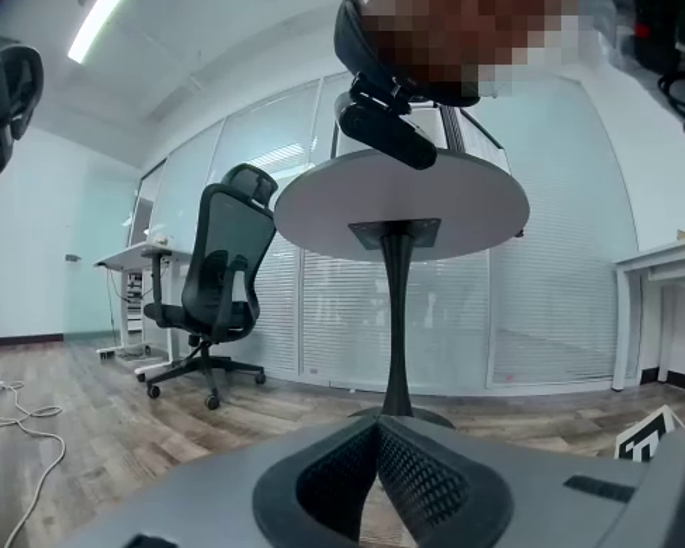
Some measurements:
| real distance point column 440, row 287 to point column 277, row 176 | 133.2 centimetres |
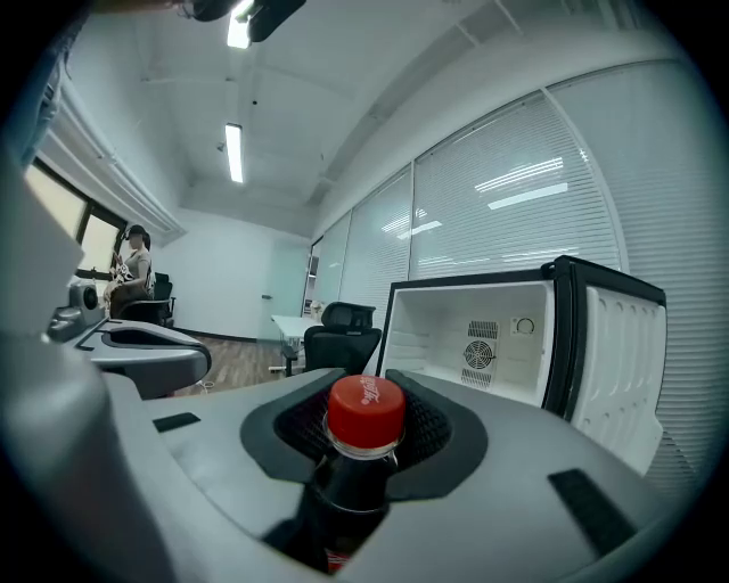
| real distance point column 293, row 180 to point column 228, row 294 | 266.9 centimetres |
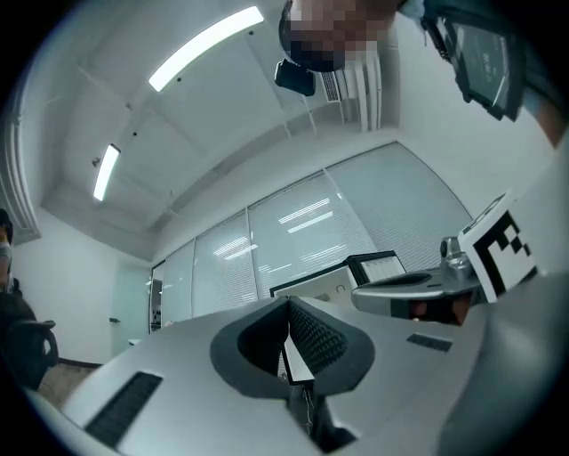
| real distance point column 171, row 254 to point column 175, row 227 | 56.1 centimetres |
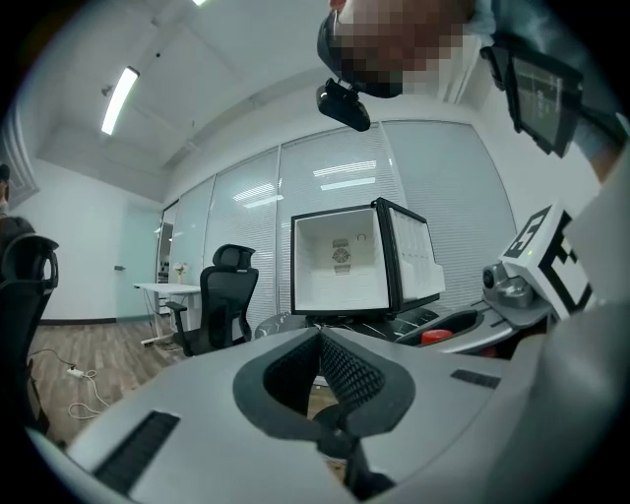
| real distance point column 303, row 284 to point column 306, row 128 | 167.0 centimetres |
